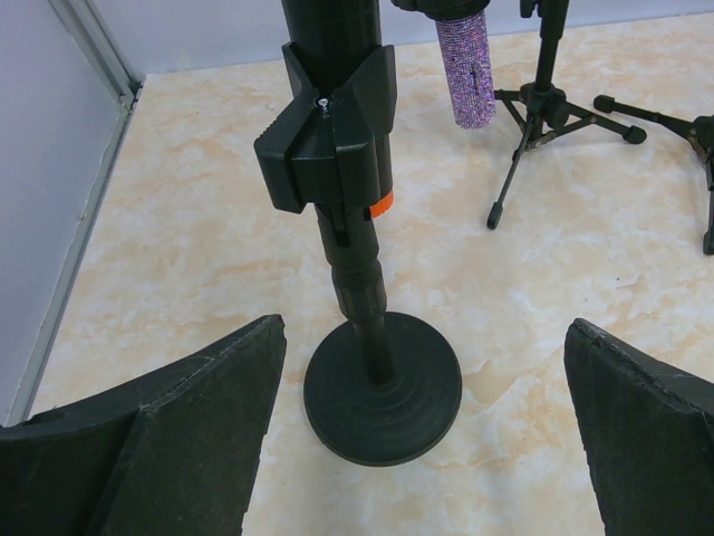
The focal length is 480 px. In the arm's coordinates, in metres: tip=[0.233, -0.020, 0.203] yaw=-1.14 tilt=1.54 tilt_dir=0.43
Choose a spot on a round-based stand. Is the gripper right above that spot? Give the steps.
Round-based stand: at (380, 423)
Going straight down, the gripper lands at: (435, 489)
Gap right in the picture ≈ -0.035 m
Gap up in the picture ≈ 0.037 m
Picture right, in the arm's axes = (cos(yaw), sin(yaw)) = (cos(-1.14), sin(-1.14)) = (0.418, -0.909)
Picture up, in the arm's axes = (-sin(yaw), cos(yaw)) = (0.909, 0.418)
Move = gap right · picture right + gap up · picture up = -0.035 · (0.418, -0.909) + 0.037 · (0.909, 0.418) = (0.019, 0.047) m
New position = tip + move = (0.233, -0.020) + (0.019, 0.047) = (0.252, 0.027) m
Length of the move = √(0.019² + 0.047²) = 0.051 m
Lined up (within 0.02 m)? 0.051 ≥ 0.02, so no
